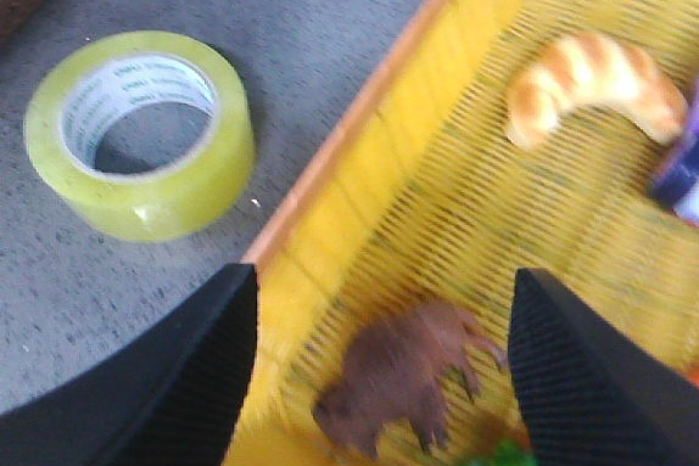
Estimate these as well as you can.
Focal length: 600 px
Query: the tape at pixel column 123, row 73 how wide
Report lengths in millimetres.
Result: 122 millimetres
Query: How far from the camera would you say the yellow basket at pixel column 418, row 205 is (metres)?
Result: 0.352 metres
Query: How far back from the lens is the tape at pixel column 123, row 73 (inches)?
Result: 13.8 inches
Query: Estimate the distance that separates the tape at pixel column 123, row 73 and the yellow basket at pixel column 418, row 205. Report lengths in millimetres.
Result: 187 millimetres
